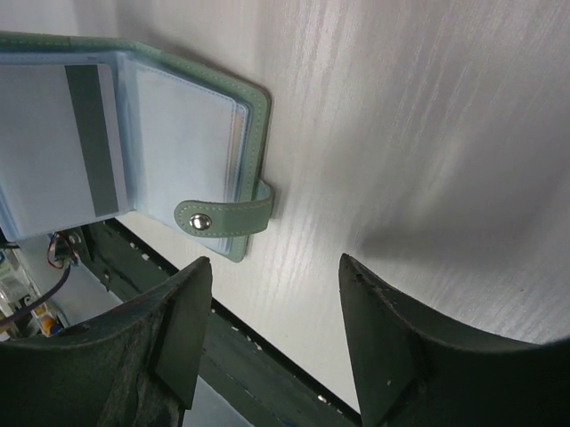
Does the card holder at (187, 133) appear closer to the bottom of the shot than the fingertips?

no

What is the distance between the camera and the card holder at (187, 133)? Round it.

16 cm

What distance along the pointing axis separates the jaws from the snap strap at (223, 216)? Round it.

2 cm

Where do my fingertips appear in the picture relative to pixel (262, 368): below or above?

above

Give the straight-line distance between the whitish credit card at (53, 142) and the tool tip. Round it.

12 cm

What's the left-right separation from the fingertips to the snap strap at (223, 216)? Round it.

2 cm left

